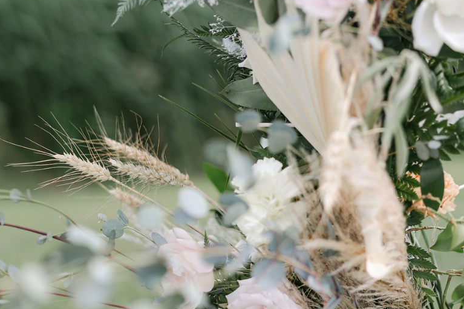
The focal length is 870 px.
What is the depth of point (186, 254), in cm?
79.2
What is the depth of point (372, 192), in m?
0.63
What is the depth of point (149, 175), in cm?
84.9
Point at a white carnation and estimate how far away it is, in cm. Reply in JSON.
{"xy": [270, 201], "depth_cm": 71.5}
